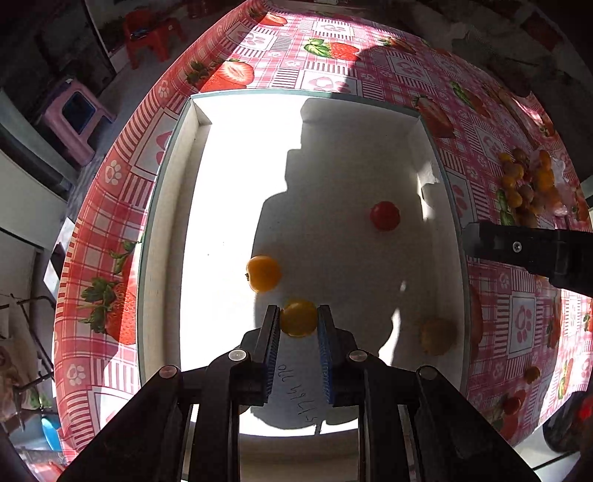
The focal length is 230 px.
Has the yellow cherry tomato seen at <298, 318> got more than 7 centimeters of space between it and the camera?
Yes

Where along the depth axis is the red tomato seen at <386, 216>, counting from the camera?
14.9 centimeters

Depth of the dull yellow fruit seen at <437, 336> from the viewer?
12.8 centimeters

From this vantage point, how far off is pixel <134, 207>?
14.3 centimeters

